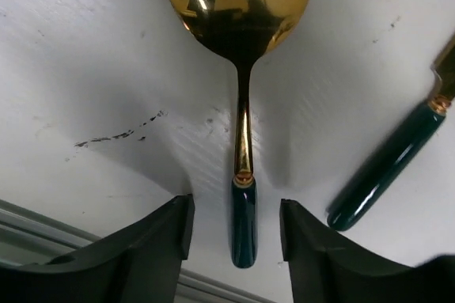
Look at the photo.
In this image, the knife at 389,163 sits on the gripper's right.
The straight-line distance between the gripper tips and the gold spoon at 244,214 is seven millimetres.
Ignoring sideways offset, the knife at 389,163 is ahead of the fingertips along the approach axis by nine millimetres.
